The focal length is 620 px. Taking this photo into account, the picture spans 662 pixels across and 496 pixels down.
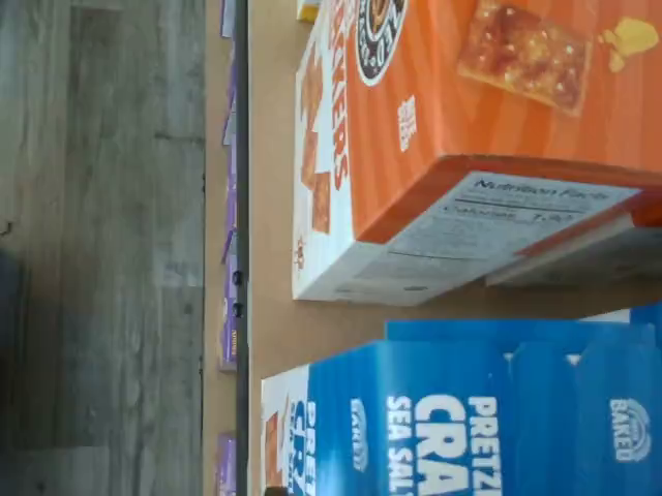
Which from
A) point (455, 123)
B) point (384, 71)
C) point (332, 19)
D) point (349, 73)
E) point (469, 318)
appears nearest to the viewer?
point (455, 123)

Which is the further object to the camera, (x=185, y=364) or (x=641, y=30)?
(x=185, y=364)

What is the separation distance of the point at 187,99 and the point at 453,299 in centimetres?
88.9

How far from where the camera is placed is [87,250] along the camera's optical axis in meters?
1.023

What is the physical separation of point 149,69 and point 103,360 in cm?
51.7

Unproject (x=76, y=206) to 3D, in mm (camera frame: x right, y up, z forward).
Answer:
(-435, 88, 1035)

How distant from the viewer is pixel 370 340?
1.154 feet

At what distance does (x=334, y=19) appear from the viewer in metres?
0.265

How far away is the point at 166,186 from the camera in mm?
1080

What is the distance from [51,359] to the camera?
38.23 inches

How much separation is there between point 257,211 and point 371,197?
16.4 centimetres

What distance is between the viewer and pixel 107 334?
99.9 cm

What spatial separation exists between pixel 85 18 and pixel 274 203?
0.956m

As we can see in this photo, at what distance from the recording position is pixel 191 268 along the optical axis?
1057 mm

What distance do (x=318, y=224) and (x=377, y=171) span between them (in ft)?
0.299

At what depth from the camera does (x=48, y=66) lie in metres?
1.082

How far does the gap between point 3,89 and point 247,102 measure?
2.824 feet

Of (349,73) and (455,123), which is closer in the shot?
(455,123)

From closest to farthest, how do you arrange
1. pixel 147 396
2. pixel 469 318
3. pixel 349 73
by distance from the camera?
pixel 349 73 < pixel 469 318 < pixel 147 396

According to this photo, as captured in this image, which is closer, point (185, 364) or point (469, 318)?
point (469, 318)

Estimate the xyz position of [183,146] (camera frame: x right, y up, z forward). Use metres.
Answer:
(-0.276, 0.200, 1.105)

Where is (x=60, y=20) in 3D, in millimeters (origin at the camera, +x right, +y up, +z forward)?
(-493, 422, 1109)

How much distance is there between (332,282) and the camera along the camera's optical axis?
0.963 feet
